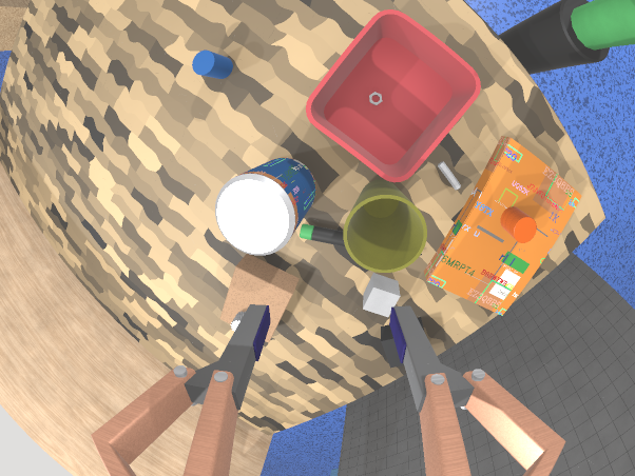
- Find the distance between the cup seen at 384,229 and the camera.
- Around 30.2 cm.
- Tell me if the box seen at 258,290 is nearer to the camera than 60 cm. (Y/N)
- Y.
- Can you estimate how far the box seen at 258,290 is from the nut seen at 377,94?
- Around 26.7 cm.
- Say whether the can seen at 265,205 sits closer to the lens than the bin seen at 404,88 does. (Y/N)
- Y.
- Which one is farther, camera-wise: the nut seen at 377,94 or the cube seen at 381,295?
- The cube.
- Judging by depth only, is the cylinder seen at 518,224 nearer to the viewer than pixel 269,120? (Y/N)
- Y.
